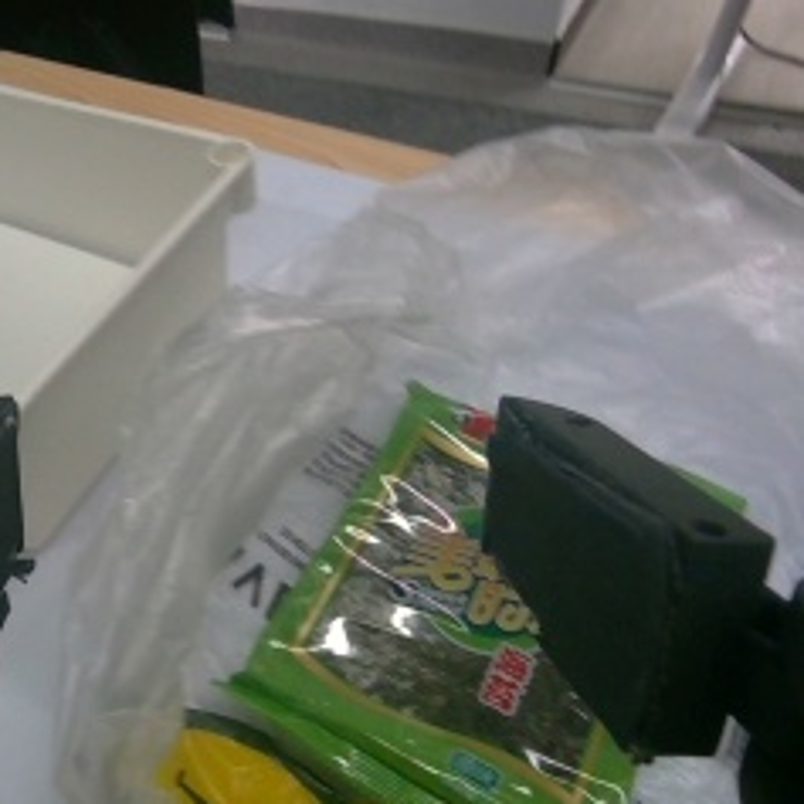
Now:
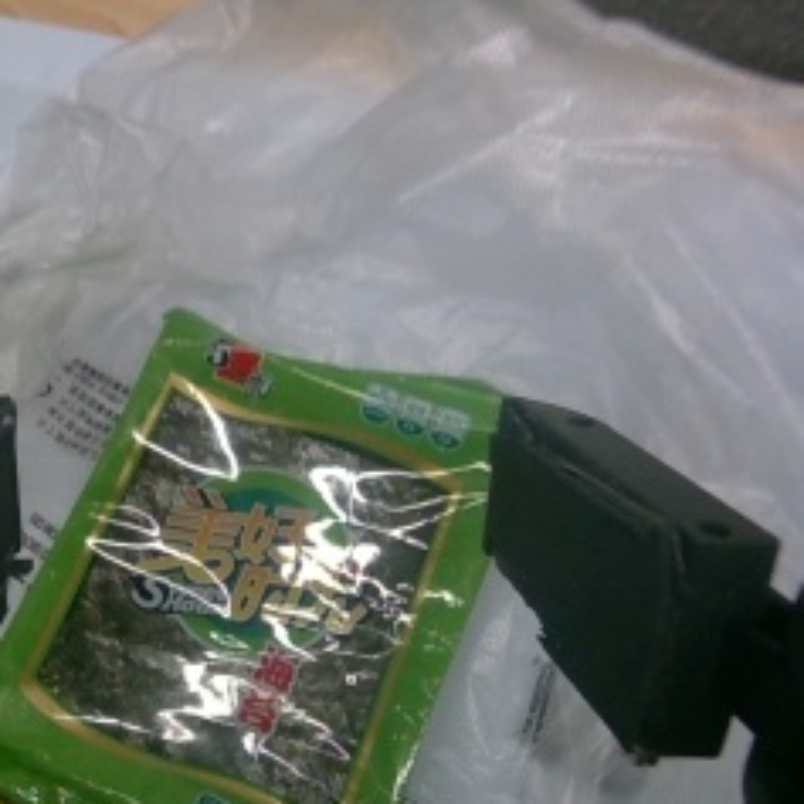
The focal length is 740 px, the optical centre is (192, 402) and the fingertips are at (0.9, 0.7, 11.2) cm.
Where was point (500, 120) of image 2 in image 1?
[722, 260]
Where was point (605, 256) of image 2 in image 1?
out of view
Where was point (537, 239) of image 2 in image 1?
[713, 367]
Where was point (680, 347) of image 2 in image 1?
out of view
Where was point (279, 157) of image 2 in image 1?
[505, 276]
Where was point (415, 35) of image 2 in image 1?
[639, 195]
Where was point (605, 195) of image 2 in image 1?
out of view
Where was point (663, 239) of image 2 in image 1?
out of view
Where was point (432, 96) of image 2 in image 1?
[650, 242]
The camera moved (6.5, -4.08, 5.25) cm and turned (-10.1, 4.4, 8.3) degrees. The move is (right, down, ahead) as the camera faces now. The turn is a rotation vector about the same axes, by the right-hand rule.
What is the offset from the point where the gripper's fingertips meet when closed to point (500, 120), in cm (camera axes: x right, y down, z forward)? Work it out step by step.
Match in image 1: (722, 260)
Lens distortion: small
Without the rotation = (722, 260) rotated by (10.1, -4.4, -8.3) degrees = (633, 56)
Disparity in x = 633 - 500 = 133 px
Pixels from centre = 633 - 192 = 441 px
Depth = (focal length · move right - pixels from centre · move ahead) / disparity = (740 · 6.5 - 441 · 5.25) / 133 = (4810 - 2315.25) / 133 = 2494.75 / 133 = 18.8 cm
Right of the camera = (x - centre x) · depth / focal length = (500 - 192) · 18.8 / 740 = 7.8 cm
Down from the camera = (y - centre y) · depth / focal length = (120 - 402) · 18.8 / 740 = -7.2 cm
From the fingertips = (right, down, depth) - fingertips = (7.8, -7.2, 18.8) - (0.9, 0.7, 11.2) = (6.9, -7.9, 7.6) cm
Is that point where the fingertips would close? no
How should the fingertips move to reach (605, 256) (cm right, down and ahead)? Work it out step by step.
Match in image 1: out of view, so can't triangulate
Estimated depth ≈ 18.8 cm
Right of the camera = (x - centre x) · depth / focal length = (605 - 192) · 18.8 / 740 = 10.5 cm
Down from the camera = (y - centre y) · depth / focal length = (256 - 402) · 18.8 / 740 = -3.7 cm
From the fingertips = (right, down, depth) - fingertips = (10.5, -3.7, 18.8) - (0.9, 0.7, 11.2) = (9.6, -4.4, 7.6) cm
Is that point where the fingertips would close? no
